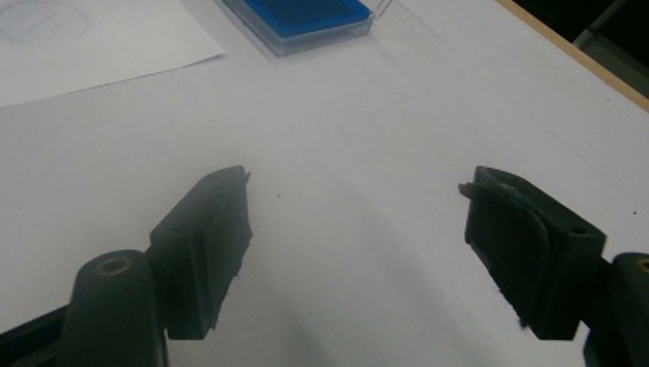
sensor-to-point <247, 64> distance (inches) = 9
closer one (point <446, 211>, point <121, 247>) = point <121, 247>
direct distance point <336, 339>–the sheet at pixel <76, 37> (inches) = 8
proximity winner point <545, 302> vs the sheet at pixel <76, 37> = point <545, 302>
point <158, 36> observed depth (inches) = 8
point <336, 339> camera range (inches) = 5
distance from point <121, 247> to point <545, 302> (inches) = 5
